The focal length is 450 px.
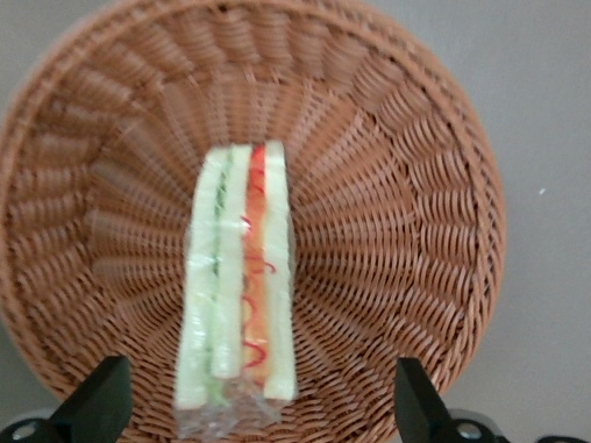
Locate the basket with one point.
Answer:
(414,226)

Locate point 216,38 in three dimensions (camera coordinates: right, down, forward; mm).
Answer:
(-44, -101, 250)

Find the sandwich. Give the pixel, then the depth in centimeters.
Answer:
(240, 272), 20.5 centimeters

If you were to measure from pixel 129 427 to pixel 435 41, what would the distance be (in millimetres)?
304

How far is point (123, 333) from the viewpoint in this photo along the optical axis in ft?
1.016

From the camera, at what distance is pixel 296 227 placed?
29.0 centimetres

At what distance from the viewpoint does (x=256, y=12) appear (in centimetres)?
23.4

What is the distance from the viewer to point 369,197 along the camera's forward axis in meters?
0.285

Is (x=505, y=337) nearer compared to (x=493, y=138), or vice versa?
(x=493, y=138)

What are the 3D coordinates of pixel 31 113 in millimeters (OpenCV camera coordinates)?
(-140, -58, 240)

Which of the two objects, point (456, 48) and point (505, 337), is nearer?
point (456, 48)

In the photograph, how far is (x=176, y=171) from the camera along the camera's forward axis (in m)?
0.287

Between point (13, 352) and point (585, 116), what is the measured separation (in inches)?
16.78

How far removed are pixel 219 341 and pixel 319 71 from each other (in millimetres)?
163

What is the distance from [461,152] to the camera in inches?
9.42

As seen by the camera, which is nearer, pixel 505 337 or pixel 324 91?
pixel 324 91

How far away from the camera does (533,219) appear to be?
29.4cm

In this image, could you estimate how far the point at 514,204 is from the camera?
0.292m

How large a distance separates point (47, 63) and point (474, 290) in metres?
0.258
